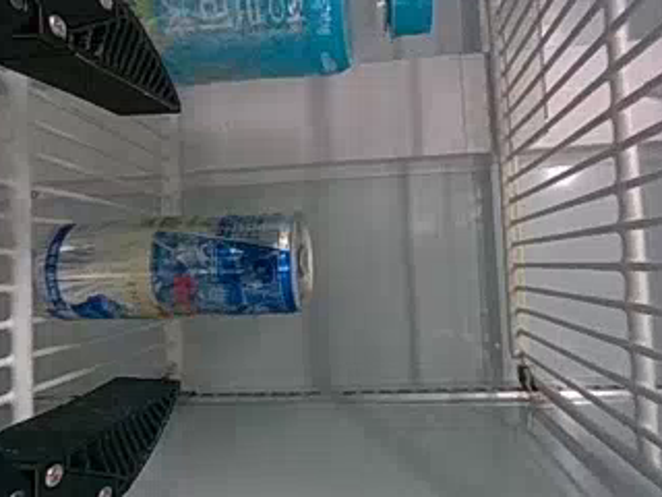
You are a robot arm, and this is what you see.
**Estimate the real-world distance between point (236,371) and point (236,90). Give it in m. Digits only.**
0.242

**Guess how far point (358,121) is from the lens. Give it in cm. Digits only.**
37.6

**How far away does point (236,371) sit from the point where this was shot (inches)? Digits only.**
15.1

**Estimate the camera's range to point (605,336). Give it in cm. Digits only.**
20.7

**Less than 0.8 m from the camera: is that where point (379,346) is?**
Yes

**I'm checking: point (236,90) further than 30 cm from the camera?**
Yes

